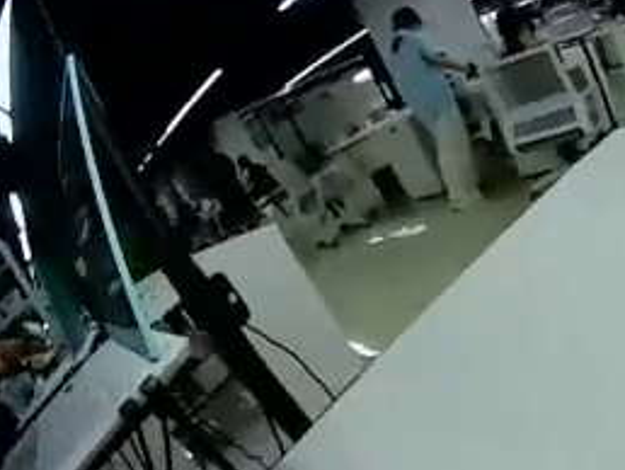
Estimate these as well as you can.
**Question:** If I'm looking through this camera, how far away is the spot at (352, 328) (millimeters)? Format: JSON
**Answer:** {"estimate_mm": 2689}

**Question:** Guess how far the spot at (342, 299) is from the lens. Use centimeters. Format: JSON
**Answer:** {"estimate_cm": 318.3}

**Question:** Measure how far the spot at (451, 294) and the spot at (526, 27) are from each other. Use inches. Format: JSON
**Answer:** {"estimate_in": 102.9}

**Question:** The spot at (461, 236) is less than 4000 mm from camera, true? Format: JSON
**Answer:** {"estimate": true}

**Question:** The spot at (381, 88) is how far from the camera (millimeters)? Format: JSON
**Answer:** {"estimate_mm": 5228}

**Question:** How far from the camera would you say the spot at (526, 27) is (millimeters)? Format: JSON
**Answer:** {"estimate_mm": 2596}

